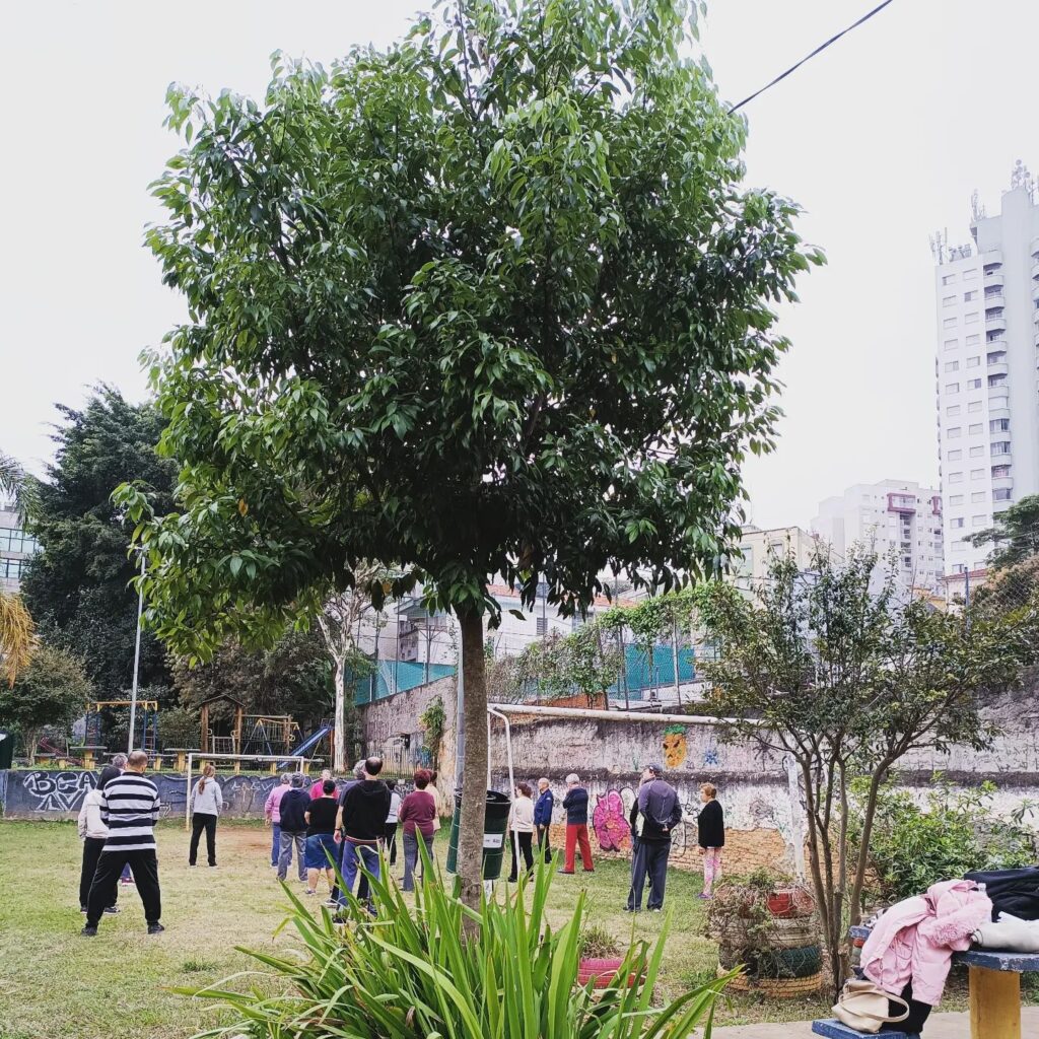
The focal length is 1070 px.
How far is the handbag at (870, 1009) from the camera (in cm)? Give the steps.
Edge pixels: (842, 987), (905, 1020)
True size ≈ 35.8 cm
Size in pixels = √((905 − 842)² + (1020 − 987)²) = 71 px
Distance = focal length × true size ÷ size in pixels = 1070 × 35.8 ÷ 71 = 539.5 cm
